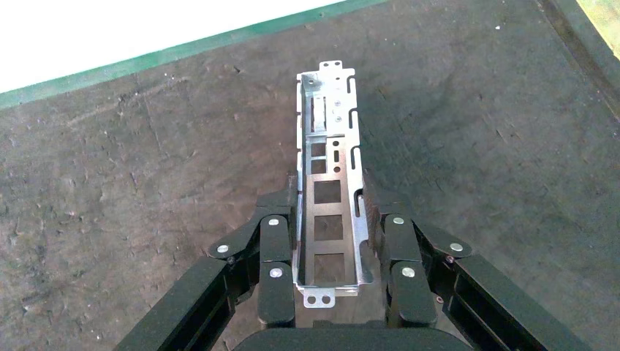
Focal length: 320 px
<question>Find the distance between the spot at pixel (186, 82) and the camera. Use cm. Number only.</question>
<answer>19.6</answer>
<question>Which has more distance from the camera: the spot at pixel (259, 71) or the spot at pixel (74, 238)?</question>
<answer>spot at pixel (259, 71)</answer>
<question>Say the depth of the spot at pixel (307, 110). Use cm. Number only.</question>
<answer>18.2</answer>
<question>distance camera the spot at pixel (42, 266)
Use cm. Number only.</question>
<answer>16.3</answer>
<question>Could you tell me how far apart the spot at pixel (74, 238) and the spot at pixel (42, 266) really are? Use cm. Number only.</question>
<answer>1.9</answer>
